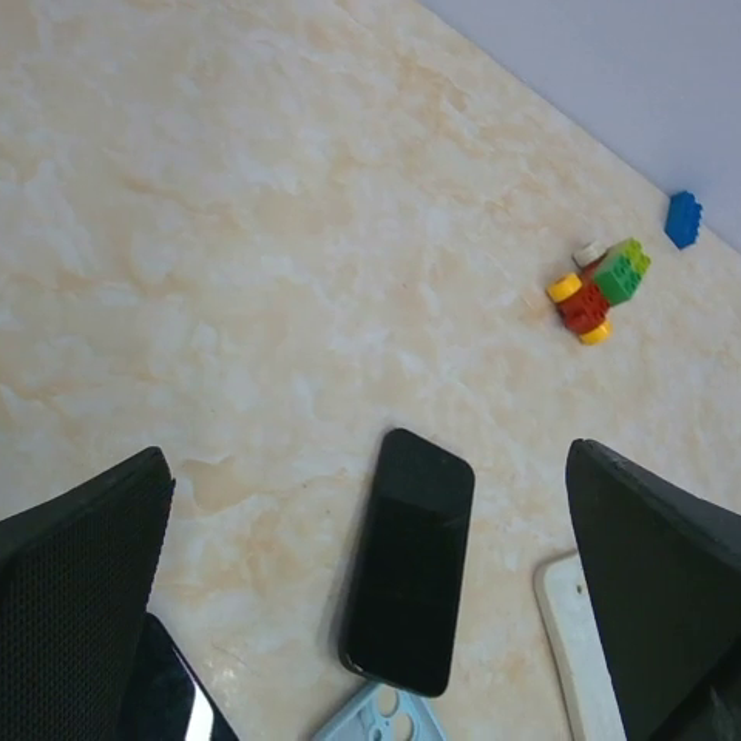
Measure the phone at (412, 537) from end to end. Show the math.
Physical size ≈ 14.2 cm
Edges: (391, 684), (426, 440)
Size in pixels = √((426 - 391)² + (684 - 440)²) = 246 px
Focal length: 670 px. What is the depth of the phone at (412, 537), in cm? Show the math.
Distance = focal length · physical size / size in pixels = 670 · 14.2 / 246 = 38.7 cm
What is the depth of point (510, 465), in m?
0.474
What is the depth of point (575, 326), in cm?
55.7
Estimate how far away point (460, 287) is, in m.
0.498
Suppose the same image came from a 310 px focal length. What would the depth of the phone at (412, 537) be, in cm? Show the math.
Distance = focal length · physical size / size in pixels = 310 · 14.2 / 246 = 17.9 cm
